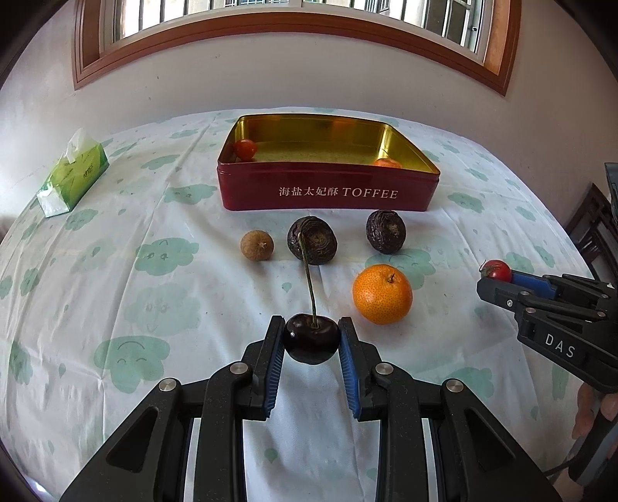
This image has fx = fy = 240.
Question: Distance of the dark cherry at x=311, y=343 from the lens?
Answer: About 10.3 cm.

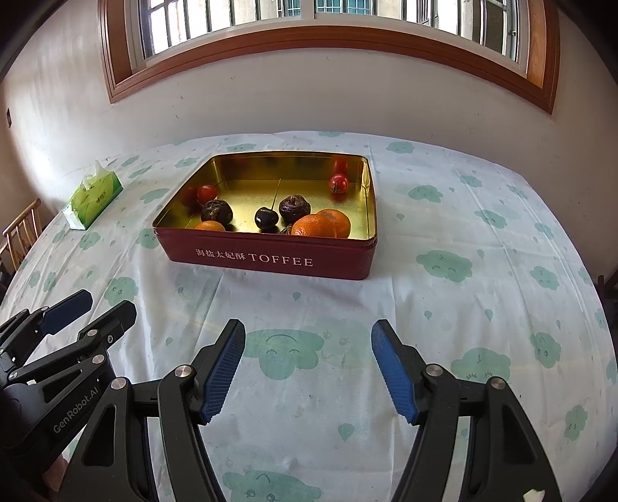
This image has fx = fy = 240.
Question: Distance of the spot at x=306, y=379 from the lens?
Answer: About 16.6 cm.

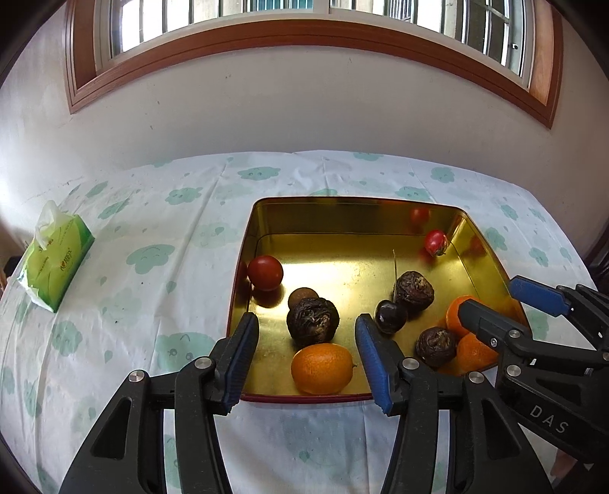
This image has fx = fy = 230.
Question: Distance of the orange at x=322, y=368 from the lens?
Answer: About 13.1 cm.

